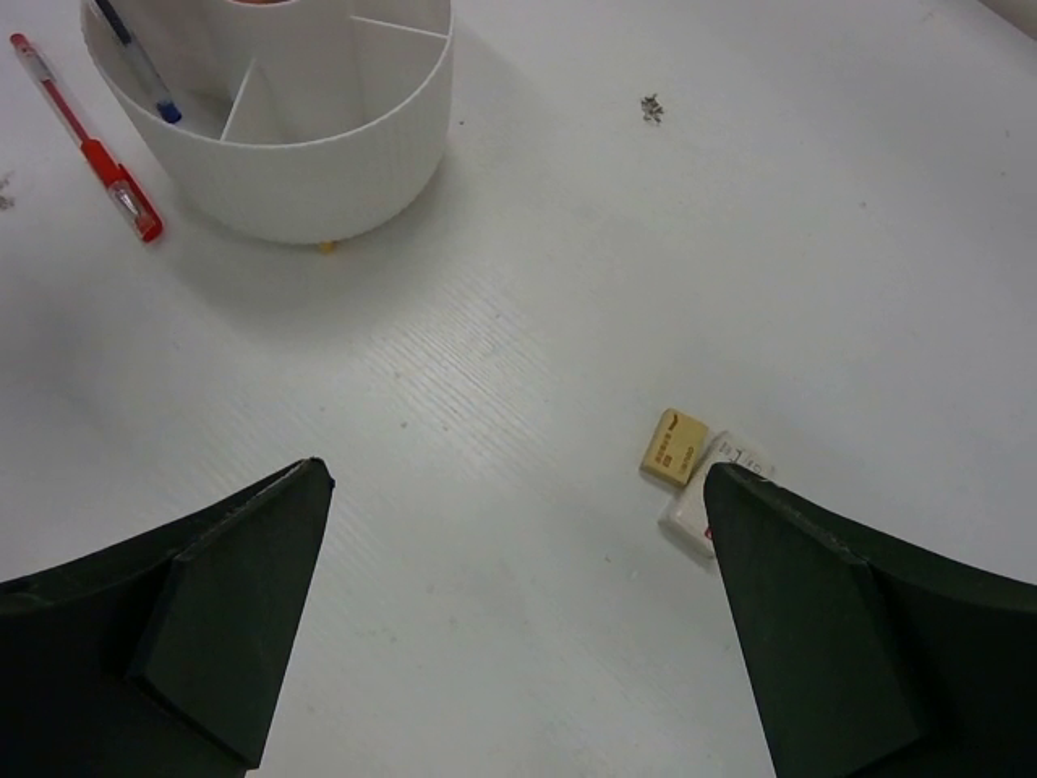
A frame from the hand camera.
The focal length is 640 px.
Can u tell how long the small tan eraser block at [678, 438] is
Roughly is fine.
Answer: 3 centimeters.
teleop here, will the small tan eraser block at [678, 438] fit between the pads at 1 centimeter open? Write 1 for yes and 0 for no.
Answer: 0
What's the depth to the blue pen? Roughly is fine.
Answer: 27 centimeters.
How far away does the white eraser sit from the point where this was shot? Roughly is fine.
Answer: 29 centimeters.
